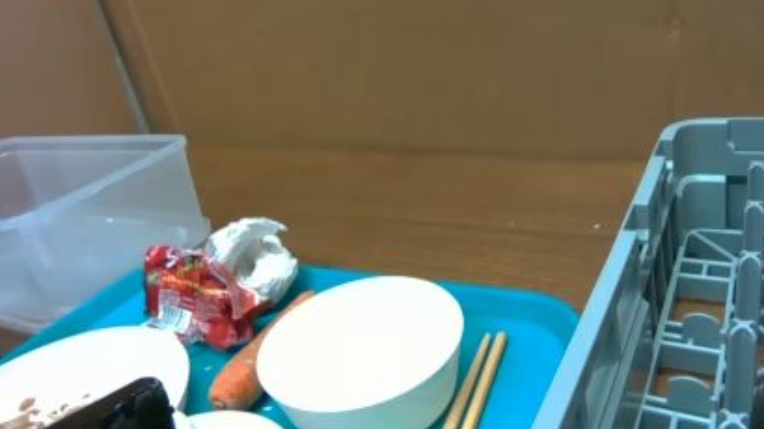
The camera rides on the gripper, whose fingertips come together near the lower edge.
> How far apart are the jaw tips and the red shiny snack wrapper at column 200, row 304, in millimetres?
413 mm
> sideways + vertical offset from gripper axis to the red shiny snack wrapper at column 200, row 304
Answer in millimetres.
197 mm left, then 196 mm down
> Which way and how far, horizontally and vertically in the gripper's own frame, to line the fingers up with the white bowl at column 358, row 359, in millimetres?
58 mm left, then 159 mm down
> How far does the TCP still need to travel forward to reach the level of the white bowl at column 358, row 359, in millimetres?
202 mm
